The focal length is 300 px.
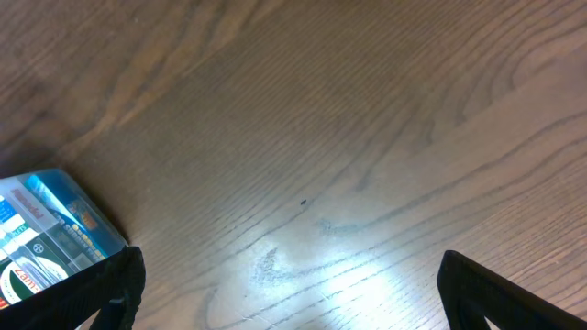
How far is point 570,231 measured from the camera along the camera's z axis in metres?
0.291

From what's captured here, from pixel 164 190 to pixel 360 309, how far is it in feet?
0.760

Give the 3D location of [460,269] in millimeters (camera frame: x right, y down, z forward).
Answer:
(48, 30, 84)

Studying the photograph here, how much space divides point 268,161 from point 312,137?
0.046m

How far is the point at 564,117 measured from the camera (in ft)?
0.888

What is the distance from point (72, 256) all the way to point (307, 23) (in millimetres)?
279

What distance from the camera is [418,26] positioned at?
25.6cm

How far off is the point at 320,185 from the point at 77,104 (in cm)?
23.5

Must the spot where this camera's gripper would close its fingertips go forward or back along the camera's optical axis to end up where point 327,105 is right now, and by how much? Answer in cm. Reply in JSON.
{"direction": "forward", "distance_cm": 17.4}

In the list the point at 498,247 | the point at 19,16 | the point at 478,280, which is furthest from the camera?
the point at 498,247

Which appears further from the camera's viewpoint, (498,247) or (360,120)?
(498,247)

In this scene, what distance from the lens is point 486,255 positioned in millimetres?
296

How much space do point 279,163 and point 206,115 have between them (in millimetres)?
80

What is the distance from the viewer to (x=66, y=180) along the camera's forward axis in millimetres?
270

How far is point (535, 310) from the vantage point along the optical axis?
6.0 centimetres

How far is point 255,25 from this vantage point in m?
0.256

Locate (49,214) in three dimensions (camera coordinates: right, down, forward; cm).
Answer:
(-19.9, 4.2, 24.2)

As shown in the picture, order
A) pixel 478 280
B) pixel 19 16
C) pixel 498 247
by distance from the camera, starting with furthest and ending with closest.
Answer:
pixel 498 247 > pixel 19 16 > pixel 478 280

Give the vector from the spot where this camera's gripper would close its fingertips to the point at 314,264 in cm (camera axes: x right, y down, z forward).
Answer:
(2.4, 6.6, 20.3)

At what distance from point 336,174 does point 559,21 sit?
0.764 feet

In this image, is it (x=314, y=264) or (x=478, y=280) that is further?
(x=314, y=264)

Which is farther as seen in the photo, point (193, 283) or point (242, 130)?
point (193, 283)

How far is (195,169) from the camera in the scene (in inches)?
11.02

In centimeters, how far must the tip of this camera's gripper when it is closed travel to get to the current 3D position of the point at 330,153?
19.1

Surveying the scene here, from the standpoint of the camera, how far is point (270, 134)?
27.4cm

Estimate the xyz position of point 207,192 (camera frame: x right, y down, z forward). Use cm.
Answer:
(-7.9, 2.7, 28.4)

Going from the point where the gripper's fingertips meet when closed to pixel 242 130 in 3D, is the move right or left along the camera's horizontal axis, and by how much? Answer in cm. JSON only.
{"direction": "left", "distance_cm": 4.4}
